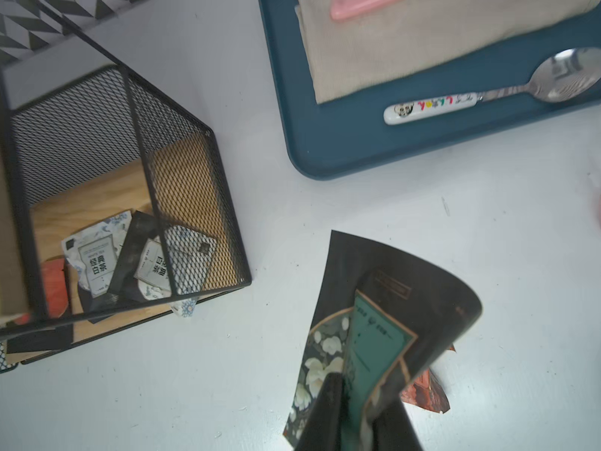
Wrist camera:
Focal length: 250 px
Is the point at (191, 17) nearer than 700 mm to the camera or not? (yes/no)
Yes.
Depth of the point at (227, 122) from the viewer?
295 mm.
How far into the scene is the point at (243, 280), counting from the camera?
264 mm.
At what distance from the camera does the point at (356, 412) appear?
66 mm.
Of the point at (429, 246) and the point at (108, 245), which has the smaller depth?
The point at (429, 246).
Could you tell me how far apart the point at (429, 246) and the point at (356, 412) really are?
200 mm.
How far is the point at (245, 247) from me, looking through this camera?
278 mm.
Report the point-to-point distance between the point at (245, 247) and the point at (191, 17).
263 mm.
